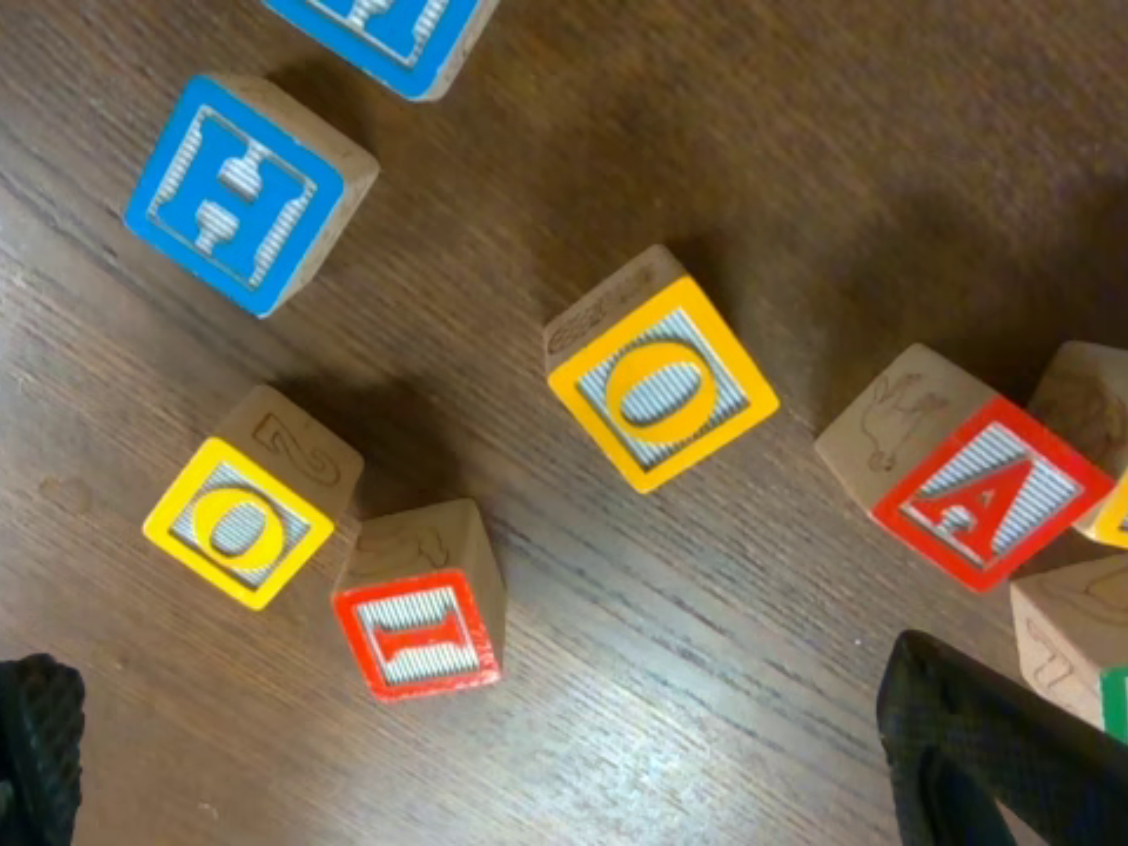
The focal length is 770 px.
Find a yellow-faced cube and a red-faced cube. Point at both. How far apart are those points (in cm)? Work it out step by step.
Yellow-faced cube: pixel (656, 379), depth ≈ 13.2 cm
Red-faced cube: pixel (421, 598), depth ≈ 15.6 cm
Gap across the image ≈ 6.0 cm
Depth gap = 15.6 - 13.2 = 2.4 cm
Straight-line distance = √(gap across the image² + depth gap²) = √(6.0² + 2.4²) = 6.5 cm
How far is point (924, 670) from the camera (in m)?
0.081
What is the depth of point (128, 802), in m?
0.235
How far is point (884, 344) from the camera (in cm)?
15.6
